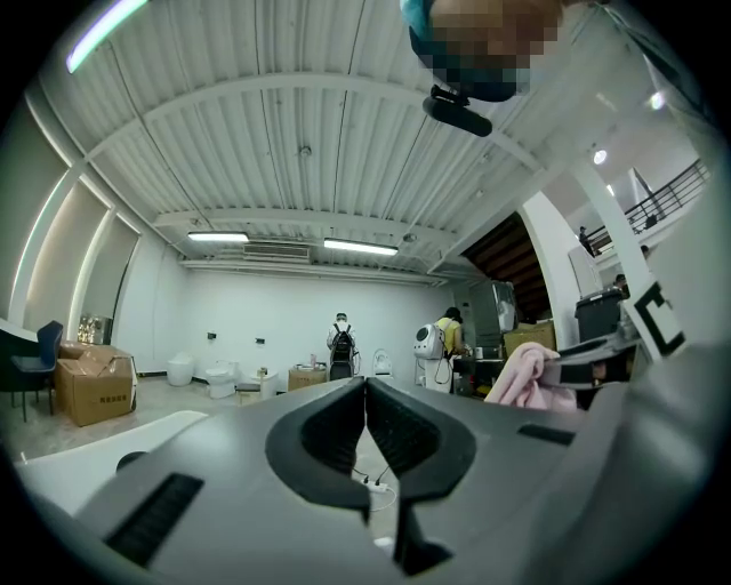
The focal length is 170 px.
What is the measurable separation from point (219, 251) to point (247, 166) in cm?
258.7

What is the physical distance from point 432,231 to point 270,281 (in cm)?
347.3

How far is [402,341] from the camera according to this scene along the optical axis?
3.810 m

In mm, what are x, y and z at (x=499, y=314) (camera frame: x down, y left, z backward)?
(339, -1975, -2123)

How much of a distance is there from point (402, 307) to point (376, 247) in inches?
73.19

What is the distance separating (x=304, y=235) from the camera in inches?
117.34

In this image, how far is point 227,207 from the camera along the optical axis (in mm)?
2106

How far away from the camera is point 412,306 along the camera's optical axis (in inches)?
160.75

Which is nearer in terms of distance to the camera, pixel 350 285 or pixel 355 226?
pixel 355 226

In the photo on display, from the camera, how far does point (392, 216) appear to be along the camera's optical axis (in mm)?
2532

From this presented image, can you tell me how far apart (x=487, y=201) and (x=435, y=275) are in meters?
2.128

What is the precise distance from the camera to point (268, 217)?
7.232ft

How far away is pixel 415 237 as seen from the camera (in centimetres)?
239.3

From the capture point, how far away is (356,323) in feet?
12.164

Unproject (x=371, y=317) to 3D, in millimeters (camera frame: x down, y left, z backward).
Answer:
(570, -166, -3809)

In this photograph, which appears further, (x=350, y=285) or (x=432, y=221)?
(x=350, y=285)

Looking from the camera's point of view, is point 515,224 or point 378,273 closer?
point 515,224
